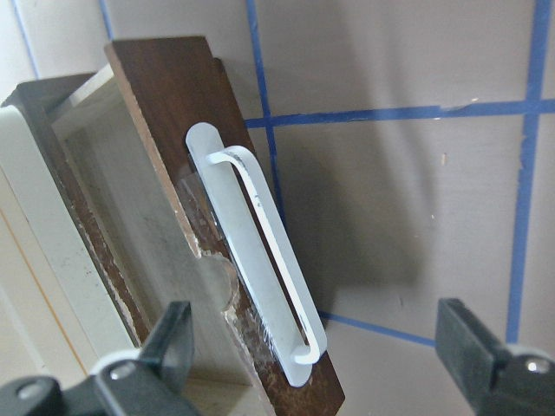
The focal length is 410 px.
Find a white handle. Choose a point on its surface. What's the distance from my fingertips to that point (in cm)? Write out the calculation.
Where the fingertips would meet: at (313, 305), depth ≈ 15.9 cm
White handle: at (297, 355), depth ≈ 29.3 cm
Forward = object depth - fingertip depth = 29.3 - 15.9 = 13.4 cm
Right of the fingertips ≈ -0.2 cm
Down from the fingertips ≈ 6.9 cm
Straight-line distance = sqrt(forward^2 + right^2 + down^2) = sqrt(13.4^2 + (-0.2)^2 + 6.9^2) = 15.1 cm
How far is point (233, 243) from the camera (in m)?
0.274
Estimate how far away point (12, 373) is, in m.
0.260
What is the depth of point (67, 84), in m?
0.307
